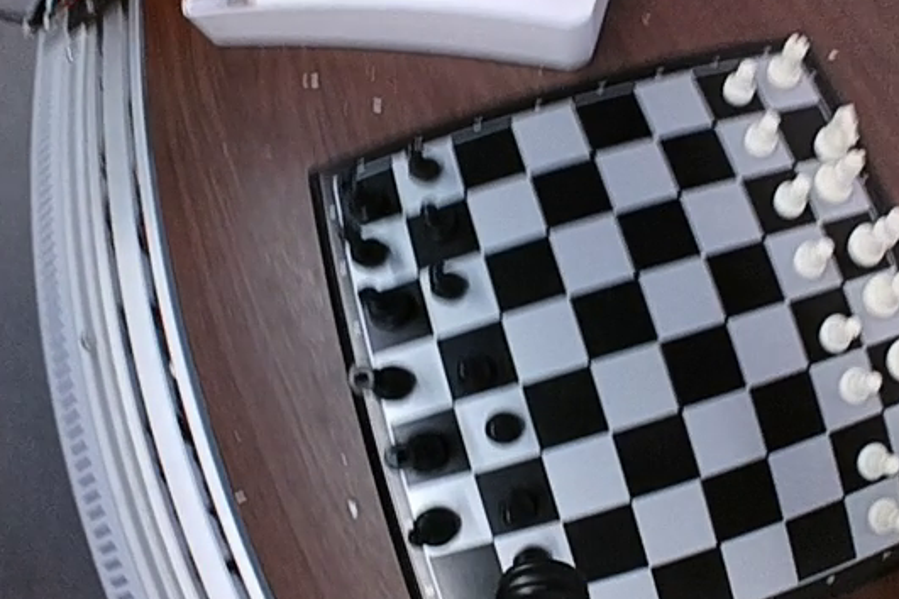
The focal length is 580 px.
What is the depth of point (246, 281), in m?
0.292
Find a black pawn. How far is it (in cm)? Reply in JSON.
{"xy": [437, 527], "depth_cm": 24.4}
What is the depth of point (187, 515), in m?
0.281
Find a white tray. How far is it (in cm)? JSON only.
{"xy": [383, 10], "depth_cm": 26.2}
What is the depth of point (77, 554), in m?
0.284
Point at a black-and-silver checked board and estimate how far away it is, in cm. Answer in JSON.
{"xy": [644, 315], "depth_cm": 25.1}
